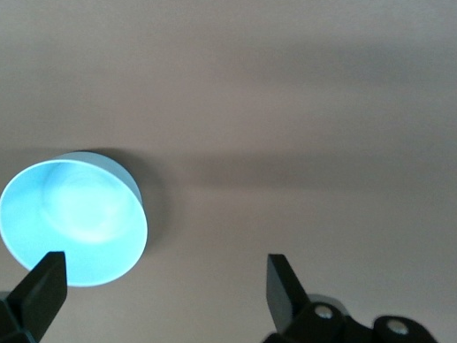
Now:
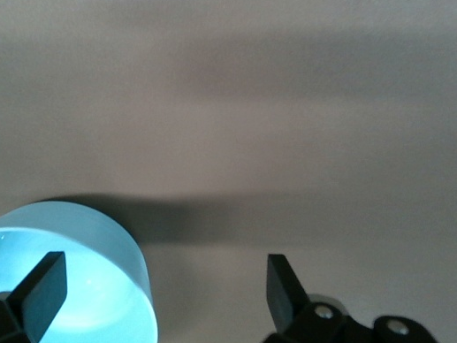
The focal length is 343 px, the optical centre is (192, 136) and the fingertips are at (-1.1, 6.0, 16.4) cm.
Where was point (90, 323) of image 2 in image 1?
[105, 237]
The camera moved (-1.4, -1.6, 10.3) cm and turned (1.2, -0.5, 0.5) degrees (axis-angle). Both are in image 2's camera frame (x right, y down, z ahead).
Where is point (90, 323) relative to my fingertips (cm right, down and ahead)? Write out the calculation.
In image 1: (105, 237)
Lens distortion: small
Corrected for the turn = (105, 237) rotated by (-1.2, 0.5, -0.5) degrees = (109, 245)
Parallax in y = 245 - 323 = -78 px
Pixels from centre = 245 - 136 = 109 px
Depth = (focal length × move down - pixels from centre × move ahead) / parallax = (343 × (-1.6) - 109 × 10.3) / (-78) = (-548.8 - 1122.7) / (-78) = -1671.5 / (-78) = 21.4 cm
Right of the camera = (x - centre x) × depth / focal length = (90 - 192) × 21.4 / 343 = -6.4 cm
Down from the camera = (y - centre y) × depth / focal length = (323 - 136) × 21.4 / 343 = 11.7 cm
Offset = (right, down, depth) - fingertips = (-6.4, 11.7, 21.4) - (-1.1, 6.0, 16.4) = (-5.3, 5.7, 5.0) cm
Would closing now pinch that exact spot? no
